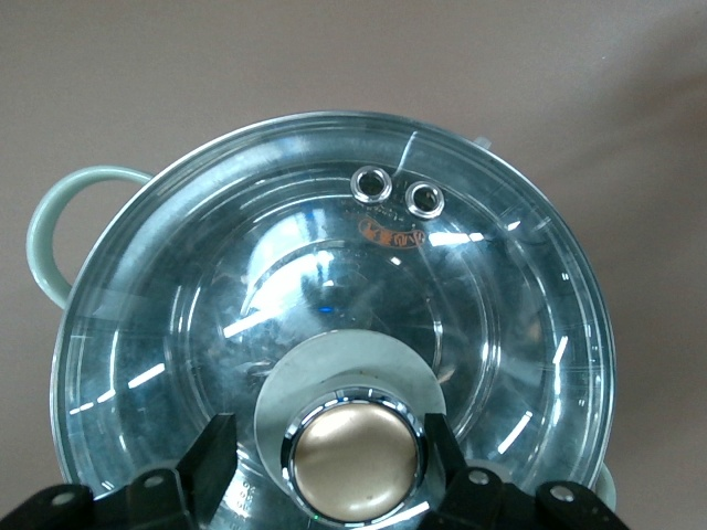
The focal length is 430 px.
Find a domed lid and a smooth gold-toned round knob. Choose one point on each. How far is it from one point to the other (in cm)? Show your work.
Domed lid: at (331, 265), depth ≈ 19.4 cm
Smooth gold-toned round knob: at (354, 464), depth ≈ 12.8 cm
Offset across the image ≈ 6.1 cm
Depth offset = 19.4 - 12.8 = 6.6 cm
Total distance = sqrt(offset across the image^2 + depth offset^2) = sqrt(6.1^2 + 6.6^2) = 9.0 cm
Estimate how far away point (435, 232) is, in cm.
19.2
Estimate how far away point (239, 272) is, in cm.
19.3
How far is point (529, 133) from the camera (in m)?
0.322
